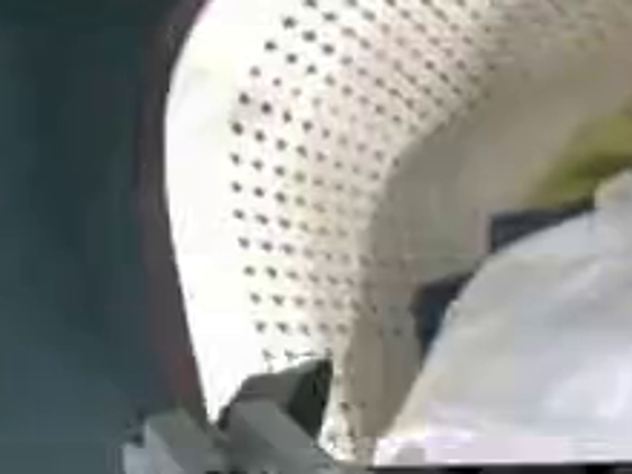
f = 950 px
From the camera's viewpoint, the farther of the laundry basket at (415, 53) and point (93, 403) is point (93, 403).
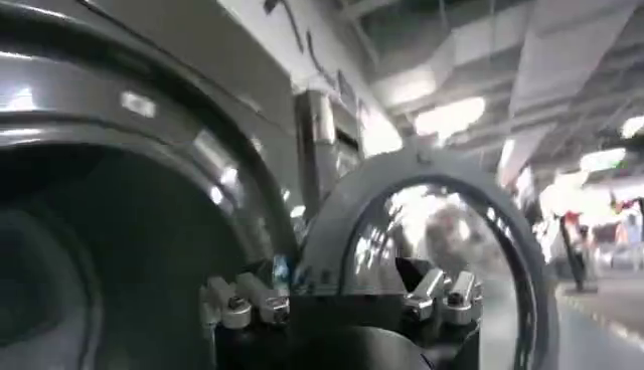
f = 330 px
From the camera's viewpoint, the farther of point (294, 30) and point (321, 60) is point (321, 60).
